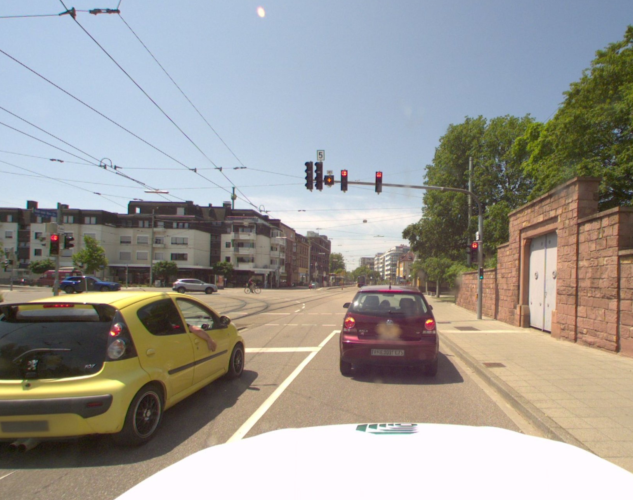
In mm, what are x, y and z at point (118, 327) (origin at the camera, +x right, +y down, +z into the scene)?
(-1848, 751, 3943)

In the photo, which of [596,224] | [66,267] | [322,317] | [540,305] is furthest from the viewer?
[66,267]

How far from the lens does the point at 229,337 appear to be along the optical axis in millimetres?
5867

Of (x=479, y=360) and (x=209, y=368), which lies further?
(x=479, y=360)

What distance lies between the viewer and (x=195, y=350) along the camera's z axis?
4.86 meters

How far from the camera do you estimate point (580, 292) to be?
7694mm

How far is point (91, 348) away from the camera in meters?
3.74

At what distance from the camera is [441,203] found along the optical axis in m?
23.6

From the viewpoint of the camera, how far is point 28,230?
72157 mm

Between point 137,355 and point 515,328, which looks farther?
point 515,328

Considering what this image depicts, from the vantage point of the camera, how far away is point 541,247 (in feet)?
34.6

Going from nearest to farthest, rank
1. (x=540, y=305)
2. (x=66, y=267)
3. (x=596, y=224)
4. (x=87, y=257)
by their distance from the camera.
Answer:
(x=596, y=224) < (x=540, y=305) < (x=87, y=257) < (x=66, y=267)

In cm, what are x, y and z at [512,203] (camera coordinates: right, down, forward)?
(1261, -300, 2275)

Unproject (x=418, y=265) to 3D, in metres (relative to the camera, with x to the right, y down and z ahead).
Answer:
(14.33, 2.06, 50.42)

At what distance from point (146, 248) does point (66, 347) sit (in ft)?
239

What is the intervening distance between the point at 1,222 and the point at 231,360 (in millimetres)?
84197

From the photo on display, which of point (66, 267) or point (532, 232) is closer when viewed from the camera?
point (532, 232)

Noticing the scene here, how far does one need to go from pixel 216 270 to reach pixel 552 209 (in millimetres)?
65149

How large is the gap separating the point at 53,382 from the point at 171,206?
75647 mm

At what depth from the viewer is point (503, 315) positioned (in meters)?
13.0

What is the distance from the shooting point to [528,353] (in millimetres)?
6602

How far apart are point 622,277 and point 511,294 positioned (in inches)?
236

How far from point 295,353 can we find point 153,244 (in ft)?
226
